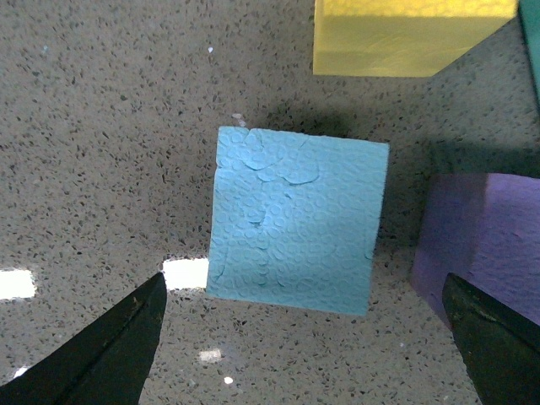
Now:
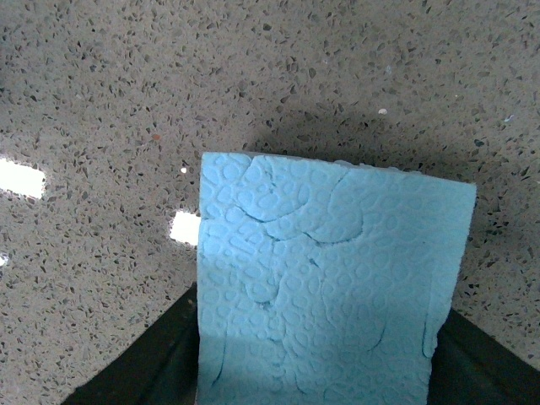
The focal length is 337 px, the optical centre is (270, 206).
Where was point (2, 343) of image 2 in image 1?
out of view
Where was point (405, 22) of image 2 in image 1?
out of view
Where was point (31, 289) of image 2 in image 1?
out of view
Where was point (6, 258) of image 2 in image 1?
out of view
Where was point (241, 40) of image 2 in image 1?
out of view
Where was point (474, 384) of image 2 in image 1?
on the gripper
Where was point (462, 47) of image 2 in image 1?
out of view
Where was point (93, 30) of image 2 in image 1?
out of view
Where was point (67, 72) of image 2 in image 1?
out of view
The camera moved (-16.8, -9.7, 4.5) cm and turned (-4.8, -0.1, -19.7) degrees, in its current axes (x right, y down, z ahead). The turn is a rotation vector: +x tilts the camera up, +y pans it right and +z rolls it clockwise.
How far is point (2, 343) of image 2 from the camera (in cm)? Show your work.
Same point in image 1: out of view, so can't triangulate
Estimated depth ≈ 15.1 cm
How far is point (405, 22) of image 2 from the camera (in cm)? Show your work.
Same point in image 1: out of view, so can't triangulate
Estimated depth ≈ 11.4 cm
